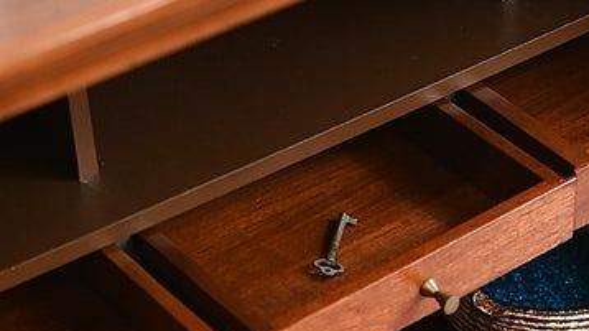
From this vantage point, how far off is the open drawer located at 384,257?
2.06m

